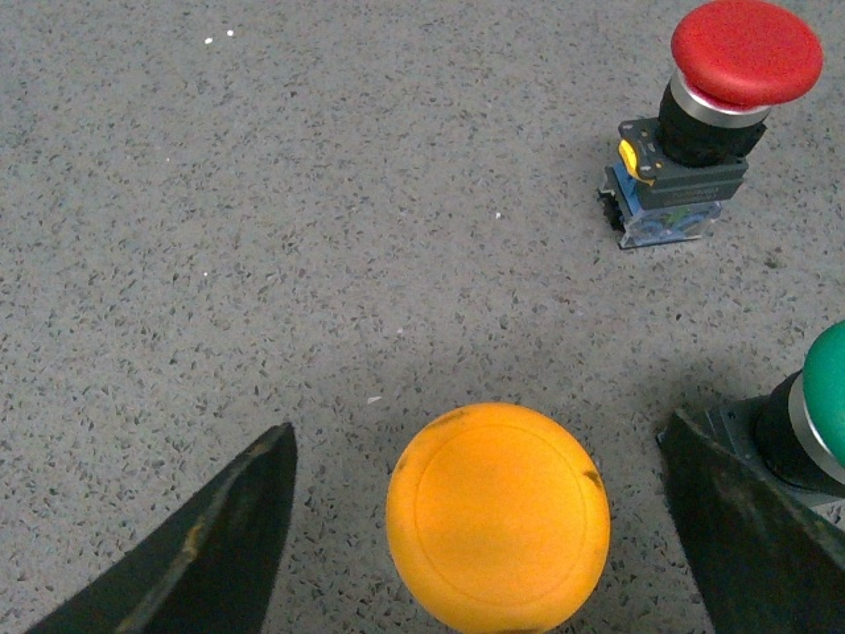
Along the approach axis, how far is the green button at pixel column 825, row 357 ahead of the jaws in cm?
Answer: 0.9 centimetres
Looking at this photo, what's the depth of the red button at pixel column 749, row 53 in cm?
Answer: 13.9 centimetres
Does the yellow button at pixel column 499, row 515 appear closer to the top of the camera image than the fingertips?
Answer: no
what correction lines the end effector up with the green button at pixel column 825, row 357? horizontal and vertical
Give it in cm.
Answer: 7.2 centimetres right, then 1.2 centimetres up
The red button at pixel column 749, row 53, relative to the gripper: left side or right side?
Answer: right
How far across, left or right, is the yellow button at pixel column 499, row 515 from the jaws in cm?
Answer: 0.4 centimetres right
